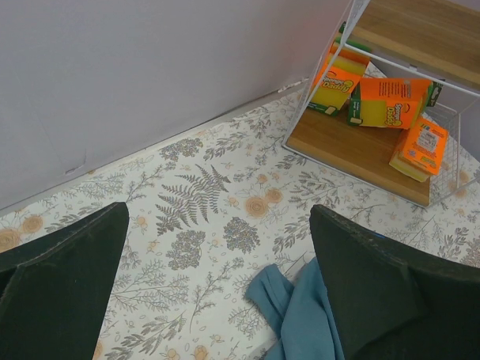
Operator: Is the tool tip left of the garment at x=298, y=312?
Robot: yes
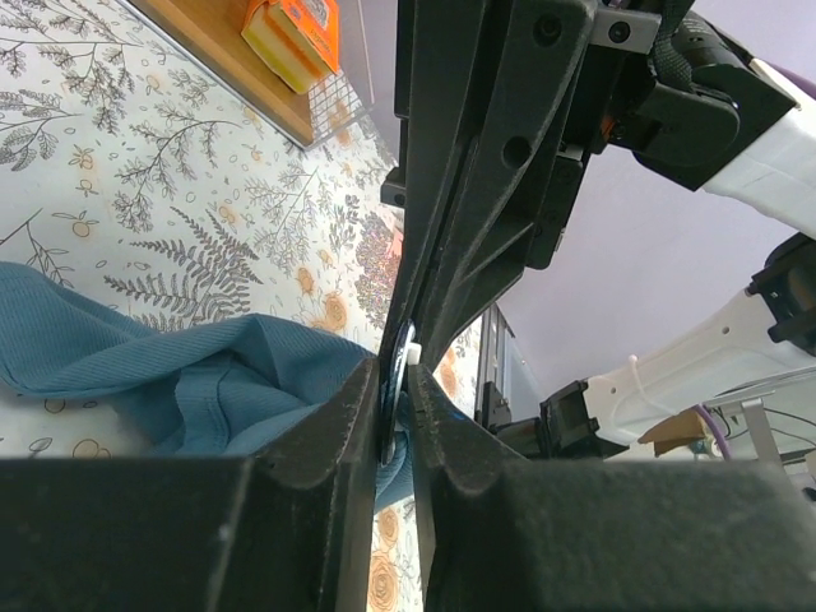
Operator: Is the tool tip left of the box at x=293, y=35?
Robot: no
